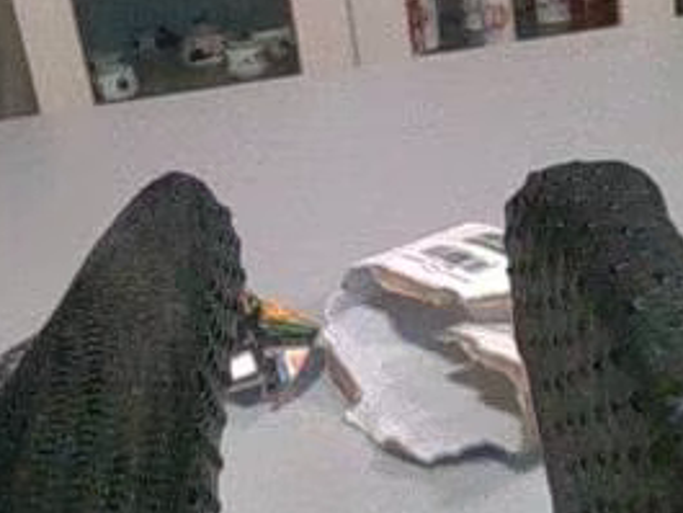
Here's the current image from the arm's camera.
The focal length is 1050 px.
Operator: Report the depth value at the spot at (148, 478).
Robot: 64 mm
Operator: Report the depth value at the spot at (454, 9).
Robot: 1230 mm
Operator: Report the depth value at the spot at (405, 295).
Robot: 398 mm
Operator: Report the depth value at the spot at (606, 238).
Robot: 85 mm
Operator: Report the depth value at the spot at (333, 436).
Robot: 358 mm
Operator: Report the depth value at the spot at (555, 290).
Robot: 92 mm
